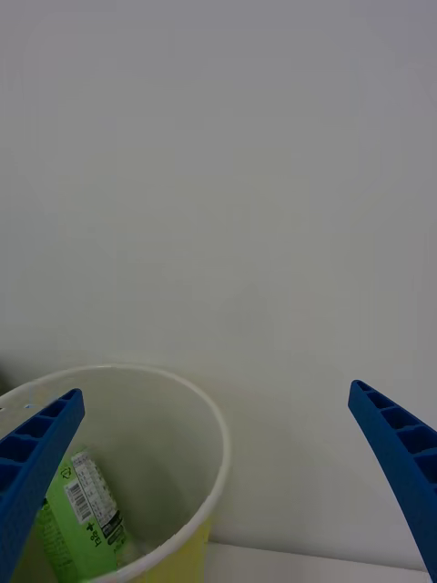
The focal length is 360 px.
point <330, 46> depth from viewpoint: 0.253 metres.
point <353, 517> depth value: 0.397 metres.
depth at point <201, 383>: 0.358 metres.
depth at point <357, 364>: 0.330 metres.
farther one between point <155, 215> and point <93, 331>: Point <93, 331>.
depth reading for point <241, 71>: 0.269 metres.
